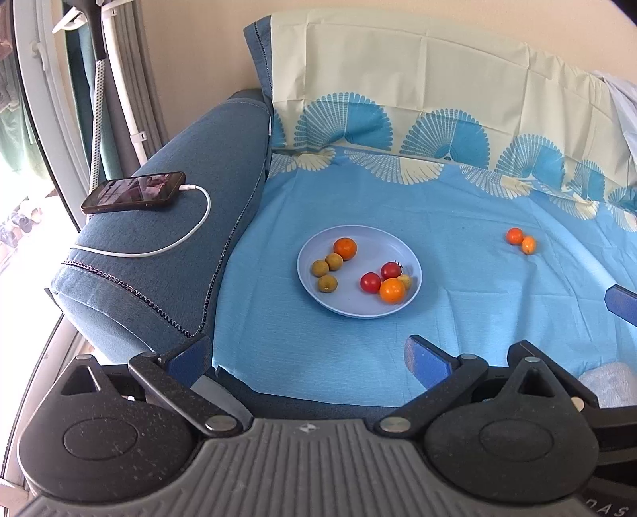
<question>A vertical line sweeps across the photo from left to right. Which does it reach last, the phone or the small orange fruit at column 529, row 243?</question>
<answer>the small orange fruit</answer>
<question>If the picture were rotated 90 degrees to the left, would the small yellow fruit at column 335, row 261 sit above or below the phone?</question>
<answer>above</answer>
<question>Splitting the image down the middle and listing items per half, on which half's list, right or left, does the small orange fruit at column 529, row 243 appear?</question>
<answer>right</answer>
